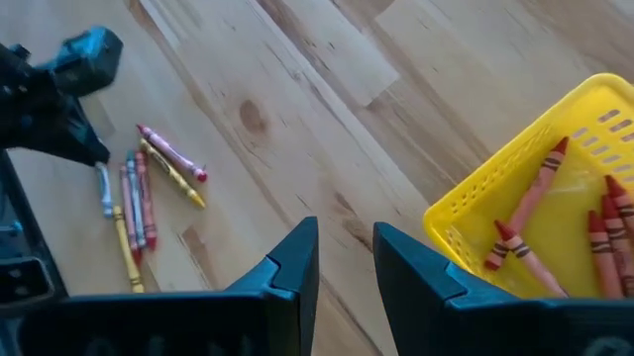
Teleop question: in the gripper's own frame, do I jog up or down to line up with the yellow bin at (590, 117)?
Shift up.

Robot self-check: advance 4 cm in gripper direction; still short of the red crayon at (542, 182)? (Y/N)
Y

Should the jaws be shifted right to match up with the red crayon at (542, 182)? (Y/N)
Y

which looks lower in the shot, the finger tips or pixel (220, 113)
The finger tips are lower in the shot.

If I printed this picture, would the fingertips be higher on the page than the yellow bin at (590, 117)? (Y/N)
N.

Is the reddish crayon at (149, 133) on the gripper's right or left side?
Left, judging by the image.

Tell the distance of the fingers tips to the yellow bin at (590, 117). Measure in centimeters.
Something like 15.1 cm.

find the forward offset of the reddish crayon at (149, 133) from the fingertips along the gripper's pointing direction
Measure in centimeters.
19.3 cm.

